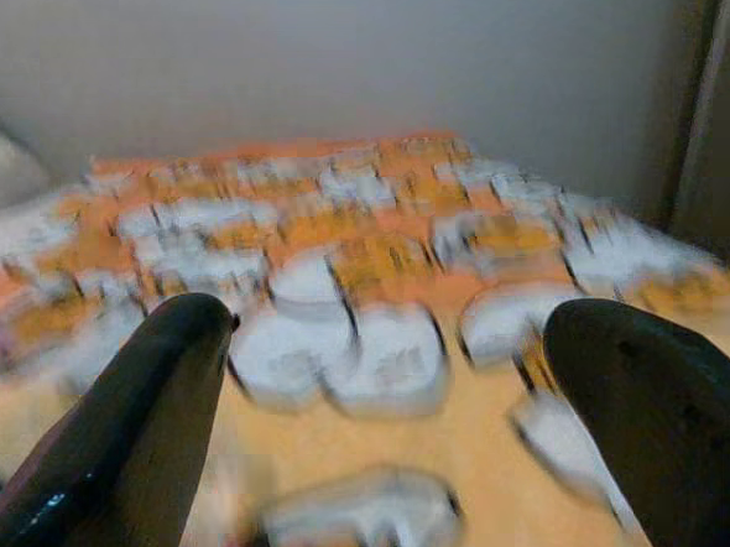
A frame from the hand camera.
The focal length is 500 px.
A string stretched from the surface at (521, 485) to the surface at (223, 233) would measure 54.5 cm.
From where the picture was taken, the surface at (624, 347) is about 8.1 cm away.
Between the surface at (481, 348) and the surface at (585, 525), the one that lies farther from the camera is the surface at (481, 348).
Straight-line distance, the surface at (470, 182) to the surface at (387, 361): 49.7 cm.
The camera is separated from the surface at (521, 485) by 28.4 cm.
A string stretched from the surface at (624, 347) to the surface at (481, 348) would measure 33.0 cm.
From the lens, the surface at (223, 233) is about 71.2 cm away.
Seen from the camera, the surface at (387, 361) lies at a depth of 40.3 cm.
